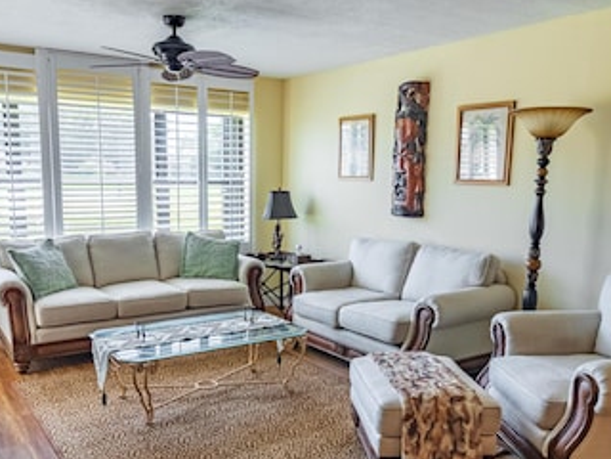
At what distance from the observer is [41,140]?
5010mm

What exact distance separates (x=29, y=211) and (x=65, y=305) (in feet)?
3.90

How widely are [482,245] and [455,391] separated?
6.88 feet

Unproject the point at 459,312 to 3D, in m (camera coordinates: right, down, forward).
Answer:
(1.01, 0.56, 3.99)

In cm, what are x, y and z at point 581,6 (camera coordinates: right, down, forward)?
(162, -129, 376)

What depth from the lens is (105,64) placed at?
5284 mm

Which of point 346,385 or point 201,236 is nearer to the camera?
point 346,385

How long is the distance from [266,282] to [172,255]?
116 centimetres

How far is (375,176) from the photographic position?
5.45 metres

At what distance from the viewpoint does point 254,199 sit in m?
6.40

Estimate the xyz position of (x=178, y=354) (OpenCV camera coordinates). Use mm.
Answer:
(-723, 714, 3318)

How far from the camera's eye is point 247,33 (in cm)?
439

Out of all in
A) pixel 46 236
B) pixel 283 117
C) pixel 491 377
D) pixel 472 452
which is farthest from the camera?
pixel 283 117

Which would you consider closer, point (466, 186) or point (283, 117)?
point (466, 186)

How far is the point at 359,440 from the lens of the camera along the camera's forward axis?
3123 millimetres

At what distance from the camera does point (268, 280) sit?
631cm

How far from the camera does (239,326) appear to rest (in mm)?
3927

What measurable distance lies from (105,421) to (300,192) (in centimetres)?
355

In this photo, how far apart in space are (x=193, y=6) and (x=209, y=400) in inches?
95.0

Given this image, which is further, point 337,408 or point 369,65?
point 369,65

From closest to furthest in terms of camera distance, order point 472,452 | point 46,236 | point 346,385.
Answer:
point 472,452 → point 346,385 → point 46,236

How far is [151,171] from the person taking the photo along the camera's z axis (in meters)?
5.61

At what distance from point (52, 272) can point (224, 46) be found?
2.21 m
